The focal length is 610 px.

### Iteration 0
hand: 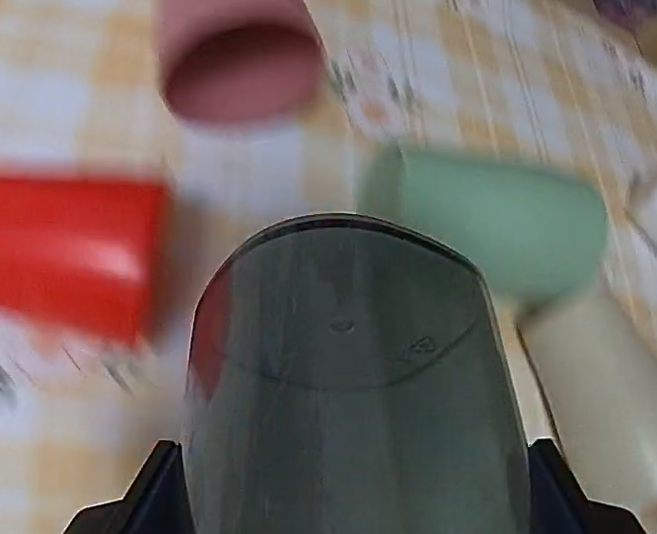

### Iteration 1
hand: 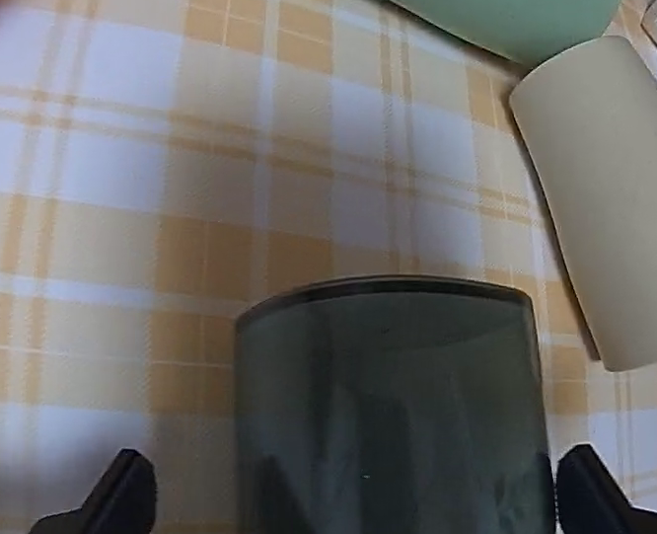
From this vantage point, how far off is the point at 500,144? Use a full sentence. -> The point at 500,144 appears at a camera distance of 215 mm.
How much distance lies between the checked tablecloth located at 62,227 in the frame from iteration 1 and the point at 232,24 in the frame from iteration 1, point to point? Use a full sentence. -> The 3D distance between the checked tablecloth located at 62,227 in the frame from iteration 1 and the point at 232,24 in the frame from iteration 1 comes to 81 mm.
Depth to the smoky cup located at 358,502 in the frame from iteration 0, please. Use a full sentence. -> The image puts the smoky cup located at 358,502 in the frame from iteration 0 at a depth of 85 mm.
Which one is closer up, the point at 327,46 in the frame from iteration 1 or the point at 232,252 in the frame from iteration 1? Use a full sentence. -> Comparing the point at 327,46 in the frame from iteration 1 with the point at 232,252 in the frame from iteration 1, the nearer to the camera is the point at 232,252 in the frame from iteration 1.
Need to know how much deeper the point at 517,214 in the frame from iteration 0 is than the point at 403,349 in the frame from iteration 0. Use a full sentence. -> How much farther the point at 517,214 in the frame from iteration 0 is than the point at 403,349 in the frame from iteration 0 from the camera: 156 mm.
